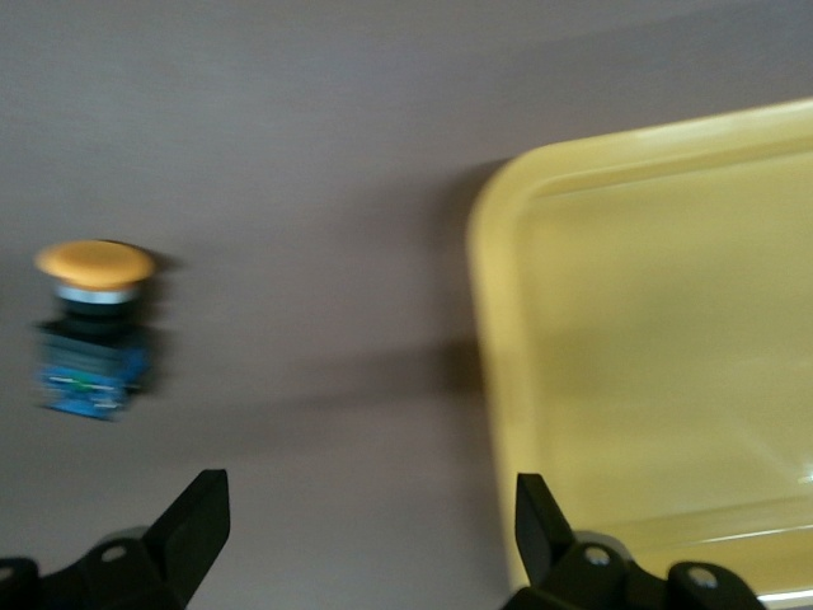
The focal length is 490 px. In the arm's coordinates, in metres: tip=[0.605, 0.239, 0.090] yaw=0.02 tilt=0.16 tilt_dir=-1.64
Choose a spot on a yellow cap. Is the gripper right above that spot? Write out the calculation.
Yellow cap: pixel (92, 266)
Spot straight below the gripper: (389, 373)
Gap right in the picture ≈ -0.124 m
Gap up in the picture ≈ 0.064 m
Picture right, in the arm's axes = (cos(yaw), sin(yaw)) = (cos(0.02), sin(0.02)) = (1.000, 0.020)
Picture up, in the arm's axes = (-sin(yaw), cos(yaw)) = (-0.020, 1.000)
Move = gap right · picture right + gap up · picture up = -0.124 · (1.000, 0.020) + 0.064 · (-0.020, 1.000) = (-0.125, 0.062) m
New position = tip + move = (0.605, 0.239) + (-0.125, 0.062) = (0.480, 0.301) m
Distance to move = √((-0.125)² + 0.062²) = 0.140 m
Lined up (within 0.02 m)? 0.140 ≥ 0.02, so no
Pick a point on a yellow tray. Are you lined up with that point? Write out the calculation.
Yellow tray: pixel (642, 259)
Spot straight below the gripper: (389, 373)
Gap right in the picture ≈ 0.124 m
Gap up in the picture ≈ 0.059 m
Picture right, in the arm's axes = (cos(yaw), sin(yaw)) = (cos(0.02), sin(0.02)) = (1.000, 0.020)
Picture up, in the arm's axes = (-sin(yaw), cos(yaw)) = (-0.020, 1.000)
Move = gap right · picture right + gap up · picture up = 0.124 · (1.000, 0.020) + 0.059 · (-0.020, 1.000) = (0.123, 0.061) m
New position = tip + move = (0.605, 0.239) + (0.123, 0.061) = (0.728, 0.300) m
Distance to move = √(0.123² + 0.061²) = 0.137 m
Lined up (within 0.02 m)? 0.137 ≥ 0.02, so no
